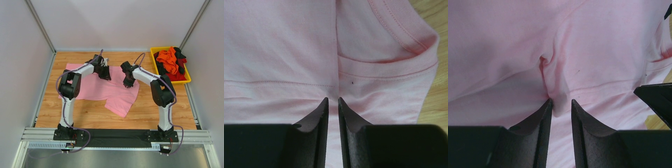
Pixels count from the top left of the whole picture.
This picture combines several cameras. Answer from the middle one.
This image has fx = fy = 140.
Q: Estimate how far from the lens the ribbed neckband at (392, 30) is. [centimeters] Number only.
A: 10.9
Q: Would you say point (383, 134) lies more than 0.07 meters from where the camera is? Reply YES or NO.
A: NO
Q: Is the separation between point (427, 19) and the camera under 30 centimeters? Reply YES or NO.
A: YES
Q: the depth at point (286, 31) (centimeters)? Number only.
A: 11.5
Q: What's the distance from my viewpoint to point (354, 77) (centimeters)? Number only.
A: 13.4
